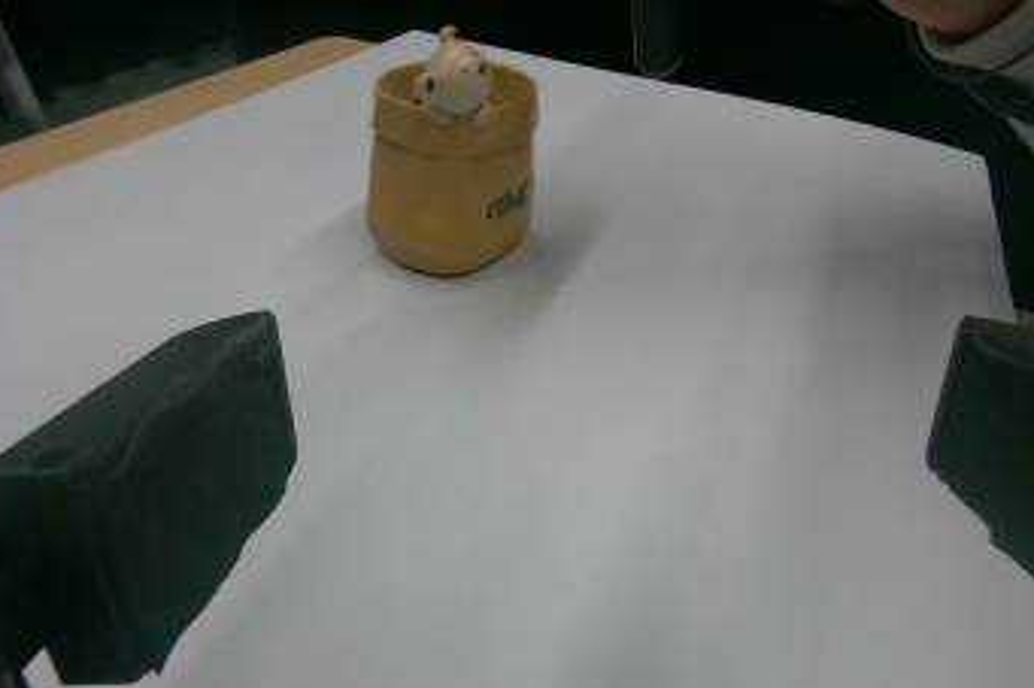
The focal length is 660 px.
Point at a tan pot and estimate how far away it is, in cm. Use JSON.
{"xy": [450, 186], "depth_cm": 28.8}
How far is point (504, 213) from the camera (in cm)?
31.1
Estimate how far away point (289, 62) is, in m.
0.584
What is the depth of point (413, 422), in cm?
24.4
